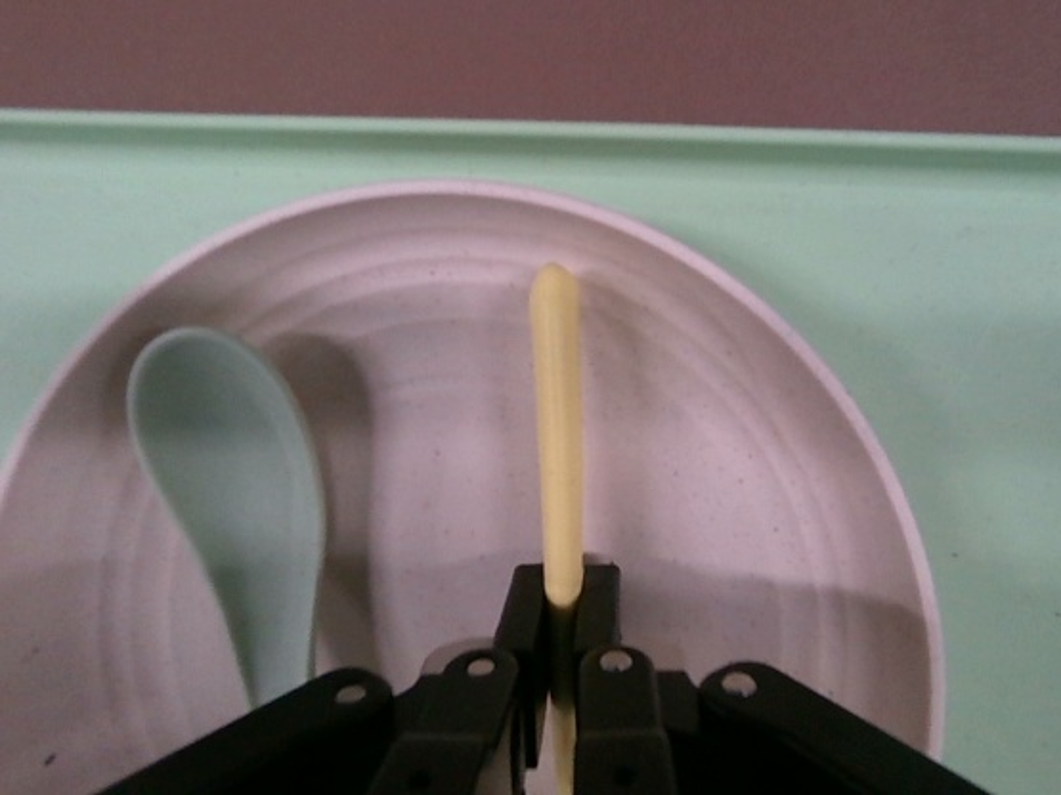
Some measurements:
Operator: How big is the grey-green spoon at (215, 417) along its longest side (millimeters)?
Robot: ~71 millimeters
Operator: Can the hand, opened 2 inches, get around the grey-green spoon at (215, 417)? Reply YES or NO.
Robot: YES
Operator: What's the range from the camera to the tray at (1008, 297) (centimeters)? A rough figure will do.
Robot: ~16 centimeters
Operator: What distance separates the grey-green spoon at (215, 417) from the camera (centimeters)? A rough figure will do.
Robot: ~15 centimeters
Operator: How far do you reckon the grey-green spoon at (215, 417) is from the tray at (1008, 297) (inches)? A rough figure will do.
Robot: ~7 inches
